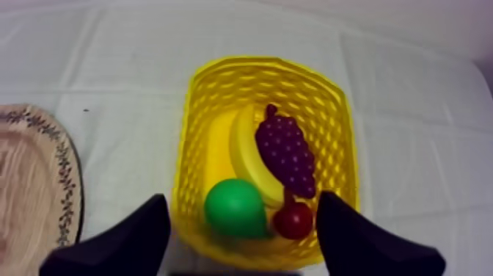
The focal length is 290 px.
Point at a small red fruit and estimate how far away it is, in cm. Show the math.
Location: (293, 221)
Edges: (285, 237), (303, 202)
Span in the image = √((303 − 285)² + (237 − 202)²) = 39 px
Physical span ≈ 4.6 cm
Depth = focal length × physical span ÷ span in the image = 290 × 4.6 ÷ 39 = 34.2 cm
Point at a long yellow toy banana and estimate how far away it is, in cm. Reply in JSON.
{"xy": [246, 158], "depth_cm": 33.6}
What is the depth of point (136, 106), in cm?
37.5
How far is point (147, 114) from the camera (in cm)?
37.3
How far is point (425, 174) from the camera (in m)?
0.415
